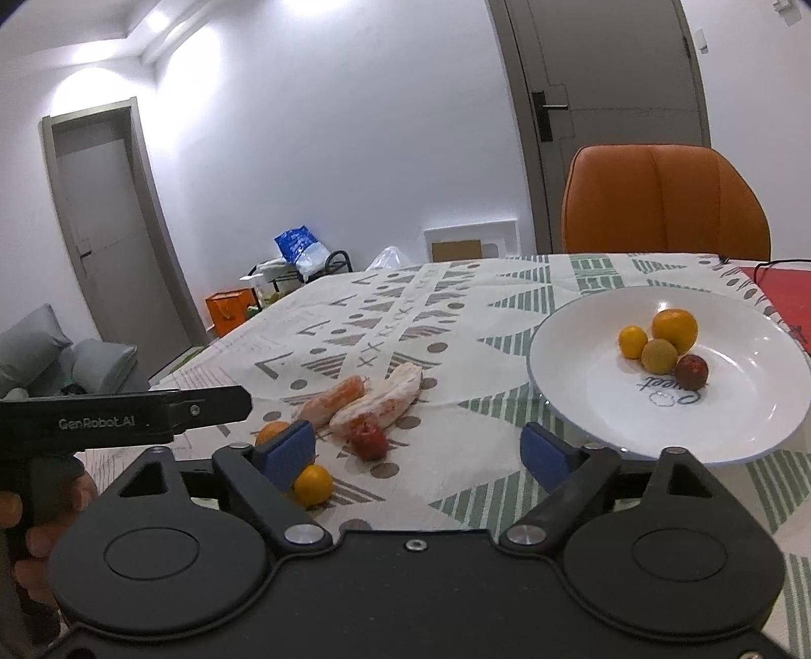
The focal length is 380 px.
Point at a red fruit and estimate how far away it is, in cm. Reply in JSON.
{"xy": [370, 444], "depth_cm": 23.4}
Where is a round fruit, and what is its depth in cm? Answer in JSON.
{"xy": [677, 326], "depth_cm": 23.3}
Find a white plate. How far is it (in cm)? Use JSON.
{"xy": [598, 383], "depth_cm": 24.5}
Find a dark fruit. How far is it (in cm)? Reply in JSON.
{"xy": [691, 374], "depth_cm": 20.4}
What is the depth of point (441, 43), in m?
1.34
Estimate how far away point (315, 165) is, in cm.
184.9
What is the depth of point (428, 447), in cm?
23.8
